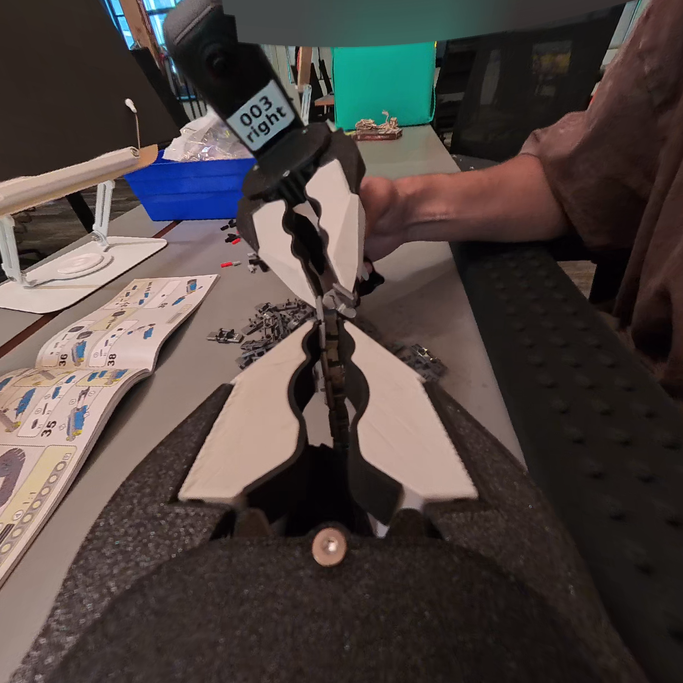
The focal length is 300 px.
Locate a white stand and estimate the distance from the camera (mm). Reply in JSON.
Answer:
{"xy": [69, 261], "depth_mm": 466}

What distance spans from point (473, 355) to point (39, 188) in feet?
1.582

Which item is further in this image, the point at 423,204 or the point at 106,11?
the point at 106,11

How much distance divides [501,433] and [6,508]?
33.5cm

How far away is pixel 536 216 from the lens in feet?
1.102

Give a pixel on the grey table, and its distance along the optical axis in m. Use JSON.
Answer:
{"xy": [191, 379], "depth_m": 0.274}

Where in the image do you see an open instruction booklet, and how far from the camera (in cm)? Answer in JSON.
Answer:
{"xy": [89, 360], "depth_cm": 29.2}

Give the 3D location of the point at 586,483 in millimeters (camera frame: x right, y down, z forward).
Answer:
(133, 78, 167)

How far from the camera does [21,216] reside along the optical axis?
111.88 inches

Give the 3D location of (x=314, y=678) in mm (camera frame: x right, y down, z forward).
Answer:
(-3, 43, 37)

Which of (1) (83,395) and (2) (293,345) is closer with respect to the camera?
(2) (293,345)

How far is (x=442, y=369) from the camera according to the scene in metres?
0.258

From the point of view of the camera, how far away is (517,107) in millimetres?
1172

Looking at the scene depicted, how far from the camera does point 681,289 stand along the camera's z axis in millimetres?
214

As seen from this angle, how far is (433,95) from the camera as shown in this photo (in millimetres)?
1258

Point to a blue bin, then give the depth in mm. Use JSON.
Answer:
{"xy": [191, 187], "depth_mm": 560}

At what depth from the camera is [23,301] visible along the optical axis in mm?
399

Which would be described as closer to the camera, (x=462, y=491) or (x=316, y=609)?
(x=316, y=609)

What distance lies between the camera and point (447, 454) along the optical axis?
72 mm

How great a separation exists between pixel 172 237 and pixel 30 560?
0.507 metres

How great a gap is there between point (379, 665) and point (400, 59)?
5.144 feet
